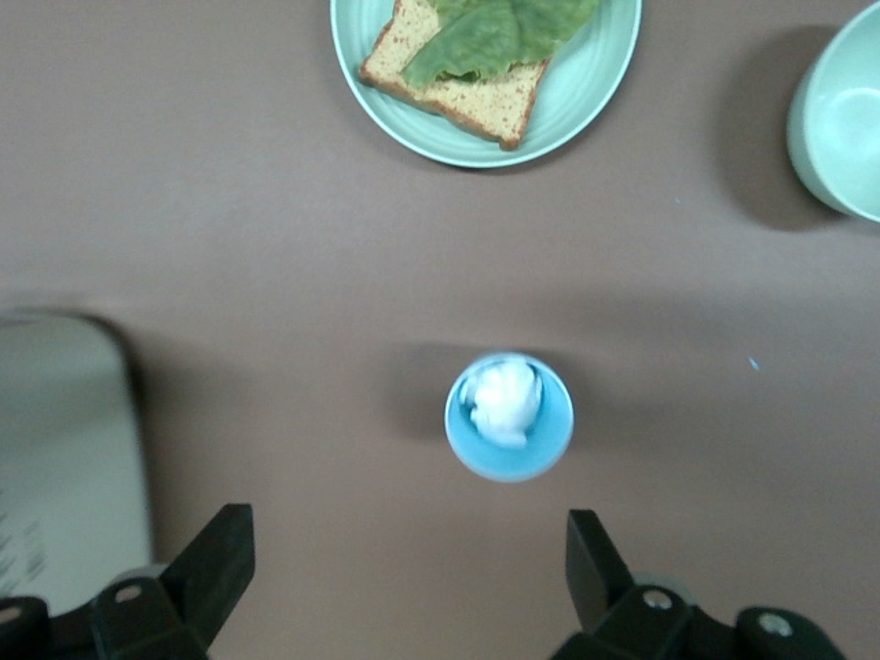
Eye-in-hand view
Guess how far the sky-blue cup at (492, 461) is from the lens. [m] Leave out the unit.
0.350
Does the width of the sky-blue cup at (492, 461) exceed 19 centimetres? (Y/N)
N
